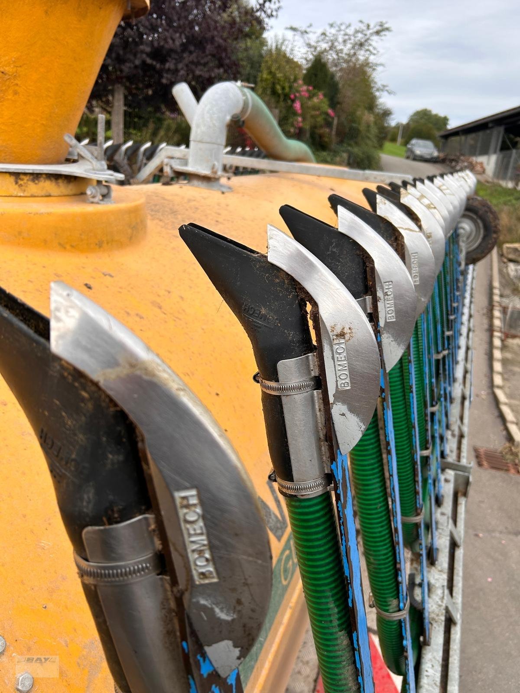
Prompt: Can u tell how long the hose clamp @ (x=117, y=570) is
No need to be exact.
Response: The span of the hose clamp @ (x=117, y=570) along its longest direction is 64 millimeters.

